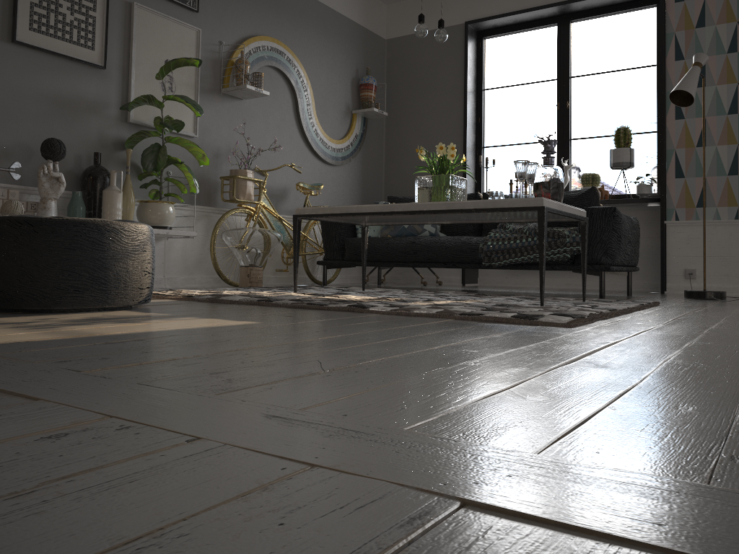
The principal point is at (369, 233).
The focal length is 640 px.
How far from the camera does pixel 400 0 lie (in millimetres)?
6778

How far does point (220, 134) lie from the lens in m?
4.87

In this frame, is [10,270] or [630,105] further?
[630,105]

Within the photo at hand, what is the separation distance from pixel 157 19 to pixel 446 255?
8.43 feet

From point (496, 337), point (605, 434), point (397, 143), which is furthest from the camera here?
point (397, 143)

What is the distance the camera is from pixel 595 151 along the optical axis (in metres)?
35.9

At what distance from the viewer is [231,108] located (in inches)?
196

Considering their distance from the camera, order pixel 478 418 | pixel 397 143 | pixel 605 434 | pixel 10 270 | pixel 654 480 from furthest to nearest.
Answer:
pixel 397 143 → pixel 10 270 → pixel 478 418 → pixel 605 434 → pixel 654 480

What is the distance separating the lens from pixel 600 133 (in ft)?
117

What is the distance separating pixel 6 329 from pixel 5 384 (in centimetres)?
87

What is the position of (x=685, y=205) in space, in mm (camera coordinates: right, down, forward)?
(2579, -230, 5203)

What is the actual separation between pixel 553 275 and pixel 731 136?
1.90 metres

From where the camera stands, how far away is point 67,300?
7.35 ft

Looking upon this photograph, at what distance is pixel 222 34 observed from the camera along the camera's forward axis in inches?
193

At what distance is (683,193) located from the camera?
522cm

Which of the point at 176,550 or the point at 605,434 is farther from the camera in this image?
the point at 605,434

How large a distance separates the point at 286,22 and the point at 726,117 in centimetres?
369

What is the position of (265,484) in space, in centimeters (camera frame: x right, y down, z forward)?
(-9, 22, 56)

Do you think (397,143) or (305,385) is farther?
(397,143)

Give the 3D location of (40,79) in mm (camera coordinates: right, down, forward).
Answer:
(-1911, -892, 3704)

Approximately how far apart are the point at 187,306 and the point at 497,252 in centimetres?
220

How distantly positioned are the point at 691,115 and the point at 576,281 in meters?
1.73

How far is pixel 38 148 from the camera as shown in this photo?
3693 mm
